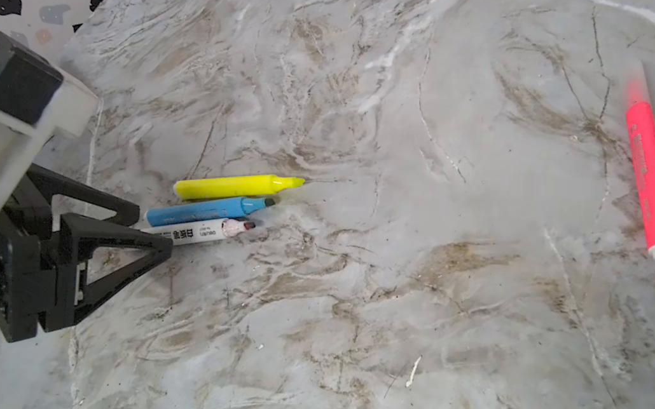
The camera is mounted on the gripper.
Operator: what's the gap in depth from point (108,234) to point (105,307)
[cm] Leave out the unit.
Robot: 9.1
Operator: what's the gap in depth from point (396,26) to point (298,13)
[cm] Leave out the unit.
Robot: 6.5
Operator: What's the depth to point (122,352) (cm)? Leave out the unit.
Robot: 34.6
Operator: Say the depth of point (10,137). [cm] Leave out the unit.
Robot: 25.8
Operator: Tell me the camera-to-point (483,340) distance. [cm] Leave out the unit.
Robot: 24.0
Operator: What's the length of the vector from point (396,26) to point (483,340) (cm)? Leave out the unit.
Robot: 27.6
